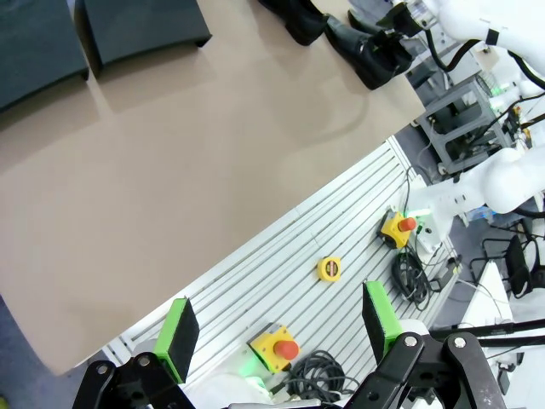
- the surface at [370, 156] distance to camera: 36.6 inches
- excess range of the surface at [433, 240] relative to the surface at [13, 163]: 22.2 inches
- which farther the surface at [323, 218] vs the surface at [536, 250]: The surface at [536, 250]
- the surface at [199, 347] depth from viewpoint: 22.1 inches
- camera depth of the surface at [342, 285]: 30.2 inches
